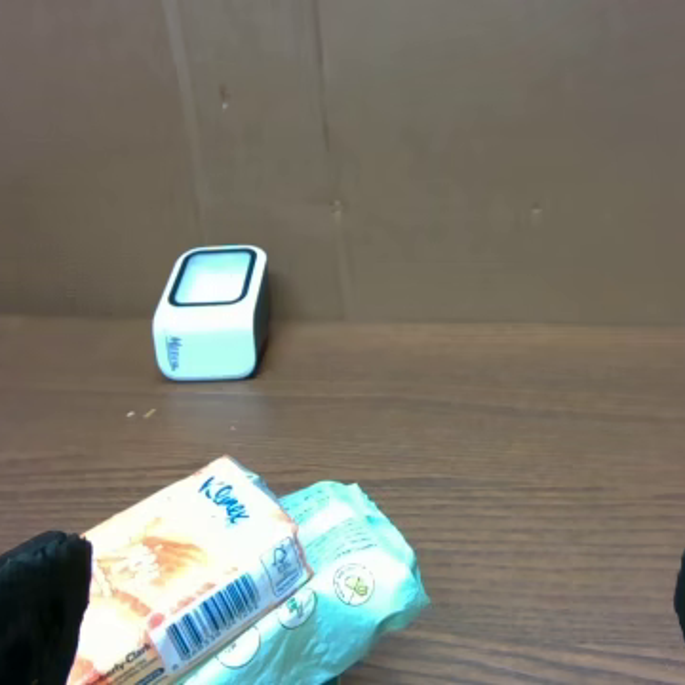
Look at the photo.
Relative to the claw's center line in the wrist camera, how far up or down is the teal pack at [362, 598] in cm?
7.8 centimeters down.

How far must the jaws travel forward to reach the level of the teal pack at [362, 598] in cm?
6.6 centimeters.

What's the left-right separation from the fingertips to the teal pack at [362, 598] in cm?
0.7 centimeters to the left.

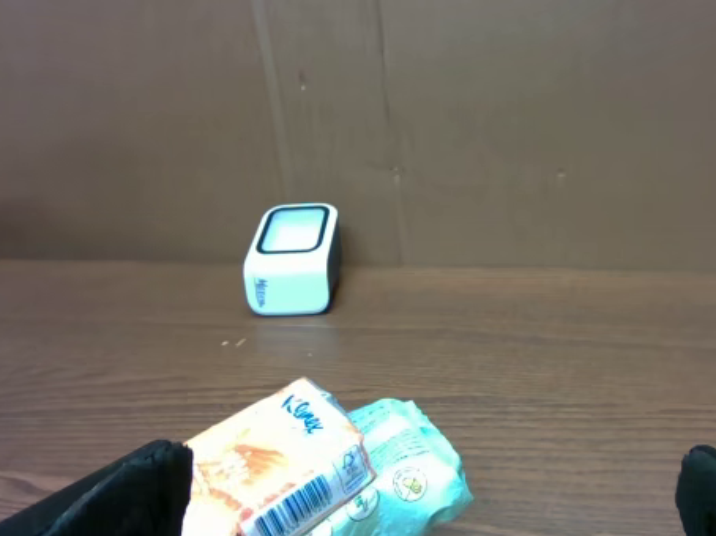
Relative to the claw's center line in the wrist camera, how far up or down is the teal pack at [417, 495] in cm?
7.8 centimeters down.

How far must the jaws travel forward to reach the level of the orange Kleenex tissue pack at [284, 467] in cm?
6.2 centimeters.

What's the left-right separation from the fingertips to the teal pack at [417, 495] in cm?
0.7 centimeters to the left.

